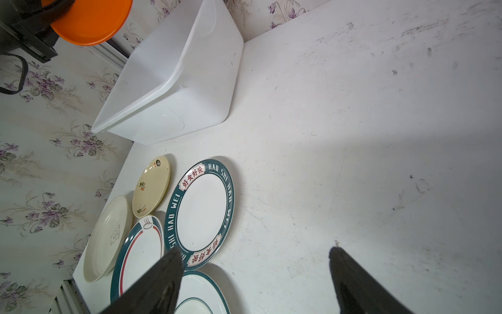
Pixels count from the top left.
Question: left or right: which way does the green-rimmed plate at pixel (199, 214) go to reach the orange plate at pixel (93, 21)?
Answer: Left.

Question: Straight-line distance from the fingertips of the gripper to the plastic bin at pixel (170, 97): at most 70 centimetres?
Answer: Yes.

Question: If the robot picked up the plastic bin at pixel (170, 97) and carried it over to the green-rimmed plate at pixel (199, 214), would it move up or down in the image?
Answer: Down.

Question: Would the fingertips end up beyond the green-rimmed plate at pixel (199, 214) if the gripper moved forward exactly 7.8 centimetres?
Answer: No.

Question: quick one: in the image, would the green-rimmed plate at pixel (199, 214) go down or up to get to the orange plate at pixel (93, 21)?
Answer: Up.

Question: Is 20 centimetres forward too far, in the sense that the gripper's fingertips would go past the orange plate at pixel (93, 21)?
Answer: No.

